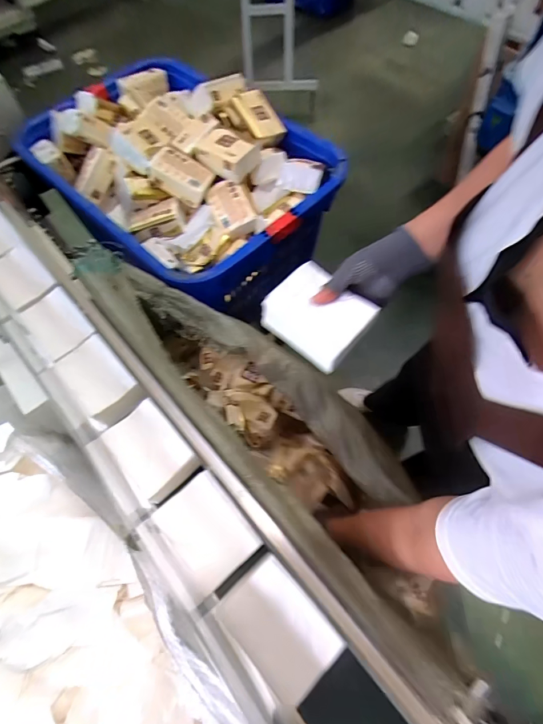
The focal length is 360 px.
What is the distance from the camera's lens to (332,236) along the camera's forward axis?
2.178 m

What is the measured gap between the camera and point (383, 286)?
47.6 cm

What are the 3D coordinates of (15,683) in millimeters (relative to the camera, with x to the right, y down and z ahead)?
(-440, 552, 615)

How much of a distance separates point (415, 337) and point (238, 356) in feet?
3.035

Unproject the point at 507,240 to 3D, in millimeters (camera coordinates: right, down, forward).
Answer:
(169, -87, 261)

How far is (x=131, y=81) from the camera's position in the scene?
0.933m

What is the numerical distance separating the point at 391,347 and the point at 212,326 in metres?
0.925

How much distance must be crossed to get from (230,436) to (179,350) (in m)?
0.339

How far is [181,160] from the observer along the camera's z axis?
809 millimetres

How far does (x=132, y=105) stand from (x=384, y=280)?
0.851 metres

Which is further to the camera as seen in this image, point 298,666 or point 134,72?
point 134,72

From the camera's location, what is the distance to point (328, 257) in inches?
89.00

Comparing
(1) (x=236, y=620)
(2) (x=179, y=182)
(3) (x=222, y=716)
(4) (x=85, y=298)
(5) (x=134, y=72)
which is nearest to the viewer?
(3) (x=222, y=716)

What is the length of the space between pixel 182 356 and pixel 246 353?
191 millimetres

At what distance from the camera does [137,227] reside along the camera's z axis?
32.32 inches

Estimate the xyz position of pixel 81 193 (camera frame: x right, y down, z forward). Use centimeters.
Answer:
(-43.5, -38.5, 82.6)

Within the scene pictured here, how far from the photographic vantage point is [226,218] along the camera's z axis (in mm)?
801

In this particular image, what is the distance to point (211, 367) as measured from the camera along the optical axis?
67.4cm

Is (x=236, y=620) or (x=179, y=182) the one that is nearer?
(x=236, y=620)

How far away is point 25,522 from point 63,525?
0.218 feet

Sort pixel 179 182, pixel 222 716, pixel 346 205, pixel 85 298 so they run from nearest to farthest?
pixel 222 716, pixel 85 298, pixel 179 182, pixel 346 205

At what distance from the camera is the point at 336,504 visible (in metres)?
0.709

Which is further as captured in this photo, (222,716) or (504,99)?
(504,99)
